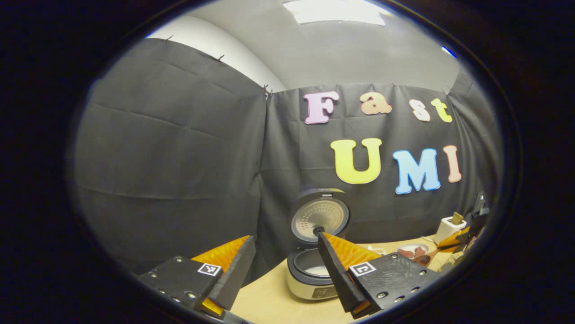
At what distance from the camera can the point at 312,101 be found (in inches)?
43.44

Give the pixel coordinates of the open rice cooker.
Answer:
[310,276]

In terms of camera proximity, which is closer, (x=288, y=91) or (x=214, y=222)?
(x=214, y=222)

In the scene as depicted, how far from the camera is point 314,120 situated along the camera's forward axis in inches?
41.65

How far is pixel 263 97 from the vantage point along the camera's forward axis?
4.172ft

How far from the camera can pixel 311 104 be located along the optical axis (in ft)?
3.606

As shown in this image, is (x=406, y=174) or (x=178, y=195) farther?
(x=406, y=174)

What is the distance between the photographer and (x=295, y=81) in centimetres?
258.0

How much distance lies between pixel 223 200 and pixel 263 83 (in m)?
2.072

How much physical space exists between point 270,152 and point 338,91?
2.764ft

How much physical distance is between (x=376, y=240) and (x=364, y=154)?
68.5cm

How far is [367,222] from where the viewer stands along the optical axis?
2.480 ft

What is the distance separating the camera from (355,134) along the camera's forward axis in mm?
918

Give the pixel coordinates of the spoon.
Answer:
(424, 258)

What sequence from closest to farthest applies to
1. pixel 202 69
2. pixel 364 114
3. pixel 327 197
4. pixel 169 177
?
1. pixel 327 197
2. pixel 169 177
3. pixel 202 69
4. pixel 364 114

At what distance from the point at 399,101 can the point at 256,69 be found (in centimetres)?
202.7

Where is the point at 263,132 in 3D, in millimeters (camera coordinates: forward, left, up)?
(1195, 205, 303)

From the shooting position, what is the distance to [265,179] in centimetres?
107.7

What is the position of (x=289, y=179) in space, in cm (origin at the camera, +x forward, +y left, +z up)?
(101.5, -1.2, -12.8)
